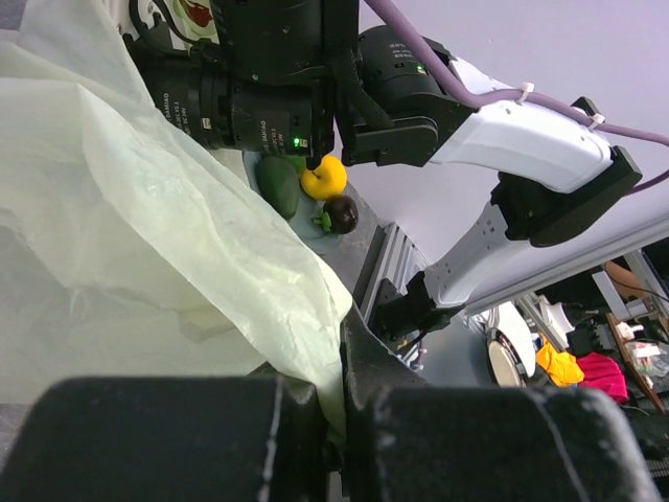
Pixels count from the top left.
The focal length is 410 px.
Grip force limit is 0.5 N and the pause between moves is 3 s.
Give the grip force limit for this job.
0.5 N
In this picture, how far from the camera is the yellow fruit at pixel x=324, y=176?
0.680 metres or so.
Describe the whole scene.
A pale, crumpled sheet is pinched in a dark gripper and fills much of the left side. Behind it, a black and white robot arm with a purple cable extends across the view near a plate holding green, yellow and dark purple produce. A cluttered area with yellow and pink fabric-like items is visible at the far right.
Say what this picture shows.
A dark gripper holds a pale, thin sheet of material while a black and white robot arm reaches over a plate of fruit.
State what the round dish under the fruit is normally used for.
It is normally used for holding or serving food.
